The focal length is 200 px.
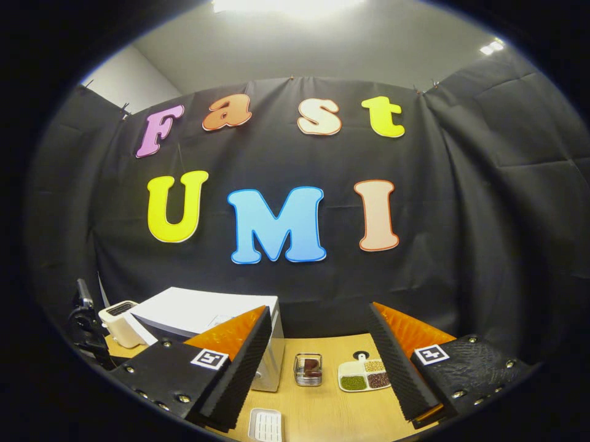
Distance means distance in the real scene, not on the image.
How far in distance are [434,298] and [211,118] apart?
4.269 feet

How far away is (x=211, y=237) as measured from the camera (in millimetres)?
690

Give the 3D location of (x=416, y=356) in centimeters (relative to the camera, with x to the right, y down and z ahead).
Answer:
(5.2, 6.9, 5.4)

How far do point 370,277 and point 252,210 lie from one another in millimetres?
525

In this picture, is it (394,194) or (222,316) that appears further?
(394,194)

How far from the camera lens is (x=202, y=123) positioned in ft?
2.287

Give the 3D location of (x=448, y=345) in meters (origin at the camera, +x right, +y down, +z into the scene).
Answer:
(0.071, 0.068, 0.052)

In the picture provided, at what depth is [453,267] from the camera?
61.4 cm

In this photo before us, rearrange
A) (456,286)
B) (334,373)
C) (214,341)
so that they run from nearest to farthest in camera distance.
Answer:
(214,341) → (334,373) → (456,286)

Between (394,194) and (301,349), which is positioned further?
(394,194)

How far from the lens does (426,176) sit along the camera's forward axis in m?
0.692

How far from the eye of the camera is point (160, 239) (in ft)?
2.179

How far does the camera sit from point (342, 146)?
0.726 m

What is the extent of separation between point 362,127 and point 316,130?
0.208 metres

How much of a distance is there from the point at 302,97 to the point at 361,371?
119.2 cm

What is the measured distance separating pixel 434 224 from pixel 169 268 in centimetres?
111.7

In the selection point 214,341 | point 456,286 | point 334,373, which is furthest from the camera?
point 456,286

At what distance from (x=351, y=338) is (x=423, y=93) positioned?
1.418 meters

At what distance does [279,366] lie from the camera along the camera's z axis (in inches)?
16.72

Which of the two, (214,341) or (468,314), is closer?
(214,341)

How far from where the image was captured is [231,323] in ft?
0.367

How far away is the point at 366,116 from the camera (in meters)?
0.732

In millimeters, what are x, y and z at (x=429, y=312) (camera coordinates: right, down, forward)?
(560, 445, 600)
